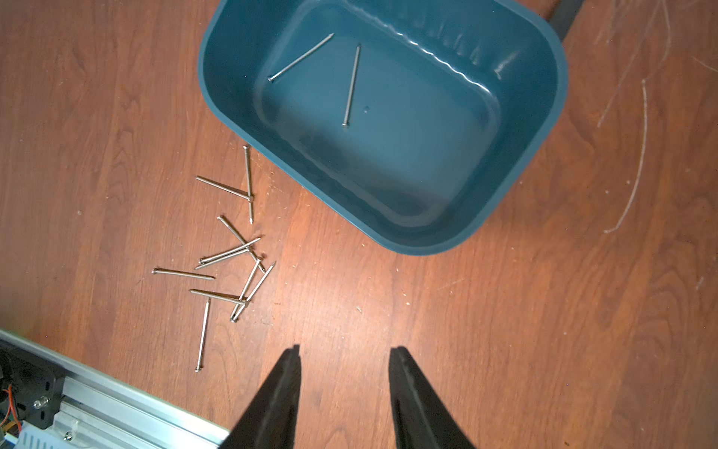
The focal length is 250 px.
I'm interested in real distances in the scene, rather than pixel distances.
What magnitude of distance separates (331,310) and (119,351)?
10.02 inches

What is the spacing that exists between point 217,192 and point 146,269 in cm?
11.8

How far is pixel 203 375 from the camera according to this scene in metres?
0.269

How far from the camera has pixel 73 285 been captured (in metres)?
0.294

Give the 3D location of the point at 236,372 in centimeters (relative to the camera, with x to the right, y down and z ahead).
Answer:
(-11.8, 14.6, 26.2)

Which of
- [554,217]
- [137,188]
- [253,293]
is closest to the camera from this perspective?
[554,217]

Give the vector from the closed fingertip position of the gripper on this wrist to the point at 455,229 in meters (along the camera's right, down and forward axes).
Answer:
(0.071, -0.046, 0.075)

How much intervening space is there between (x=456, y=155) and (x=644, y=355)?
20.9 centimetres

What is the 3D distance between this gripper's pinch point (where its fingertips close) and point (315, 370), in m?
0.178

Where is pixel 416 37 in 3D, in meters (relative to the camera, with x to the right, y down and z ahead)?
(0.058, -0.149, 0.218)

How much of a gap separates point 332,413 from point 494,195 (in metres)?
0.234

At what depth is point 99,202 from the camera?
0.941 ft

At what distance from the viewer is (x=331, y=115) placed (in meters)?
0.237

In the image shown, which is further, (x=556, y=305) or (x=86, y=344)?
(x=86, y=344)

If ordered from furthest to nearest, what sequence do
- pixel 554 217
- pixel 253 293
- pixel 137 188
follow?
pixel 137 188, pixel 253 293, pixel 554 217

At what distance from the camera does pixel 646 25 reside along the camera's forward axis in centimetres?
19.7

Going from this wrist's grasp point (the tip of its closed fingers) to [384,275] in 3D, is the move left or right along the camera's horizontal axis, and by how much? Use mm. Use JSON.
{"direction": "right", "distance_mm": 31}

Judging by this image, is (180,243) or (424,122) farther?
(180,243)

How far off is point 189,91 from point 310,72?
136 mm

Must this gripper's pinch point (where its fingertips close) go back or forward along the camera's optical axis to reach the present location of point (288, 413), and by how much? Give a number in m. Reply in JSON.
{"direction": "back", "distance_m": 0.024}

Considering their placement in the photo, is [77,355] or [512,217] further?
[77,355]

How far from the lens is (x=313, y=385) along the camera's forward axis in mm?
248

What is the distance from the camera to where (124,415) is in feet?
0.939

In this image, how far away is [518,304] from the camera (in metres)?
0.214

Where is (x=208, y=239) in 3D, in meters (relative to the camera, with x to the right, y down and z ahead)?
(-0.149, 0.017, 0.265)

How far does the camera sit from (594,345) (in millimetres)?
205

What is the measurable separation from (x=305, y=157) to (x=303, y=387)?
0.210m
